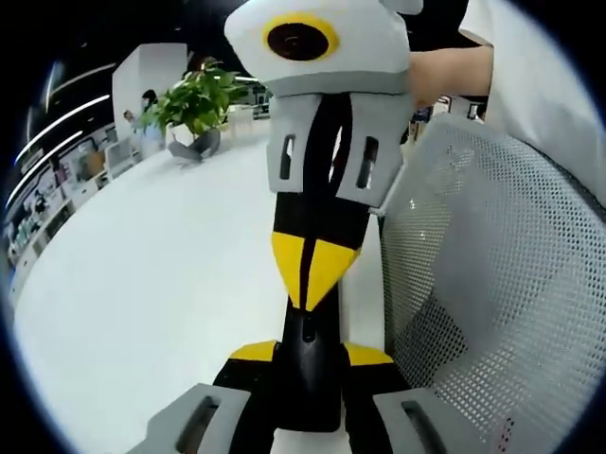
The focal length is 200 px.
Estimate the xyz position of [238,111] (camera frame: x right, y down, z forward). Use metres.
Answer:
(-0.226, -0.405, 0.475)

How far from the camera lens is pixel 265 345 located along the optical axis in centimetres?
9.8

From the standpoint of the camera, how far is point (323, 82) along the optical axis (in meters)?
0.07

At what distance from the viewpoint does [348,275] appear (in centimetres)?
17.7

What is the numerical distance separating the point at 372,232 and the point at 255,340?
16.9cm

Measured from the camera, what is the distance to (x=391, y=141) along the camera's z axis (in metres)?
0.08

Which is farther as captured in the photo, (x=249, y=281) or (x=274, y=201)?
(x=274, y=201)

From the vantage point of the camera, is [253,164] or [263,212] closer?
[263,212]

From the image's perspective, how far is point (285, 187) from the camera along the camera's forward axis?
10.2cm

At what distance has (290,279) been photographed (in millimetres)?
113

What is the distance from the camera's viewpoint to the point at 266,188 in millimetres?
313

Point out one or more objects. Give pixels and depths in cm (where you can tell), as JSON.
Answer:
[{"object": "broad white bench", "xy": [141, 285]}, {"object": "potted green plant", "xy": [194, 100], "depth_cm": 39.6}, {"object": "grey mesh-backed office chair", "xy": [492, 285]}]

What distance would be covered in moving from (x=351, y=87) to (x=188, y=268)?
0.690 ft

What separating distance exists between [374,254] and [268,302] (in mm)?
113

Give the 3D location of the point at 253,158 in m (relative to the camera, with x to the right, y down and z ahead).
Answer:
(-0.149, -0.217, 0.452)

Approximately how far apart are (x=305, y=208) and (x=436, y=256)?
12.9 cm

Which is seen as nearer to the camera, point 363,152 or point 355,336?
point 363,152

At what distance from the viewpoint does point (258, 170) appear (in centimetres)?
38.1
